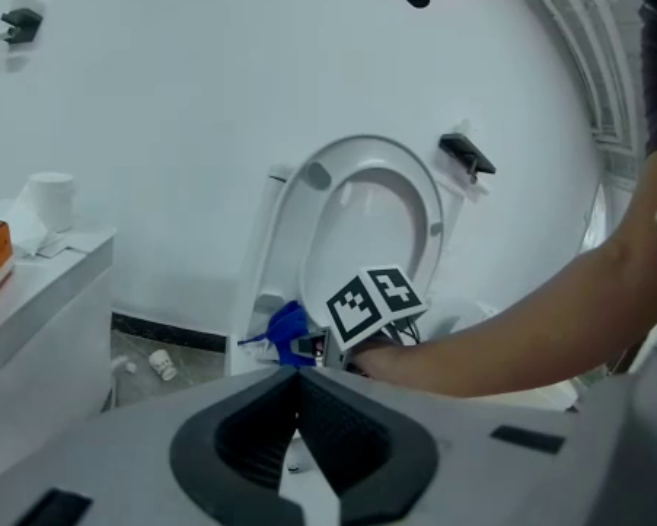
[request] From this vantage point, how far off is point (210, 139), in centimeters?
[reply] About 51.6 centimeters from the camera.
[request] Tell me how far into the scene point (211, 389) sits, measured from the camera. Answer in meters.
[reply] About 0.076 meters from the camera.
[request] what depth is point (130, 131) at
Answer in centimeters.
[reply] About 41.7 centimeters from the camera.
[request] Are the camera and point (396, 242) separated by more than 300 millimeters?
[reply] Yep
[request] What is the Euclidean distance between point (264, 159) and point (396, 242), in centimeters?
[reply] Looks like 44.8 centimeters.
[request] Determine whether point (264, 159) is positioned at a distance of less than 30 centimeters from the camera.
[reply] Nope
